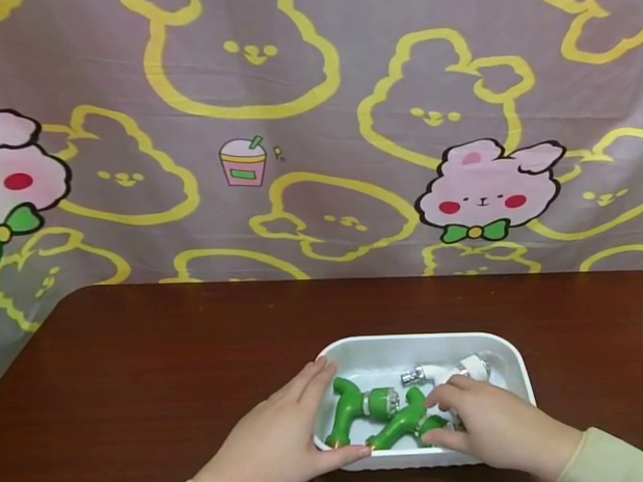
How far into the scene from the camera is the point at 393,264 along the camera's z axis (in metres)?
0.753

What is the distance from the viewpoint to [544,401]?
1.844 ft

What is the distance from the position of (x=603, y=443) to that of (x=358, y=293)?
17.58 inches

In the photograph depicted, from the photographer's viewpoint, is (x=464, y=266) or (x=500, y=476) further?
(x=464, y=266)

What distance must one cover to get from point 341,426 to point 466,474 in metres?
0.149

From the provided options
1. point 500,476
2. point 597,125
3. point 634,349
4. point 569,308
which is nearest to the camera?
point 500,476

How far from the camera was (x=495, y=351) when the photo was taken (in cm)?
58.4

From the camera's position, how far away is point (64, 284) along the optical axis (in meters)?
0.819

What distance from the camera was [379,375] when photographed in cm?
61.2

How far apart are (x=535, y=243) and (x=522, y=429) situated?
0.370 m

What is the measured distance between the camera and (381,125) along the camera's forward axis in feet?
1.869

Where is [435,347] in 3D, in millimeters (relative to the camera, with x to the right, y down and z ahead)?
(147, 154, 619)

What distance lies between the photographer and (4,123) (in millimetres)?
654

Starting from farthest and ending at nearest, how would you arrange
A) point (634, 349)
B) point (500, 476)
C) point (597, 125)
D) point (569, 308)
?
point (569, 308) → point (634, 349) → point (597, 125) → point (500, 476)

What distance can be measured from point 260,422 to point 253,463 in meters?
0.041

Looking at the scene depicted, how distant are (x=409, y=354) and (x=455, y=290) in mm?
176

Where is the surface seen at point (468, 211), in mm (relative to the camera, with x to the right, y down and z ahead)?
(202, -46, 651)

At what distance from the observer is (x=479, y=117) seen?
54.8cm

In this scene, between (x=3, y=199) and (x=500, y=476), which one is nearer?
(x=500, y=476)

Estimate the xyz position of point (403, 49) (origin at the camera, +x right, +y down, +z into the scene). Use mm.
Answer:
(85, -220, 501)

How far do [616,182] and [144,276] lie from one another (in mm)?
712

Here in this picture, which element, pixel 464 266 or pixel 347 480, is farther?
pixel 464 266

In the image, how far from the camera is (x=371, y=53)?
0.509 metres
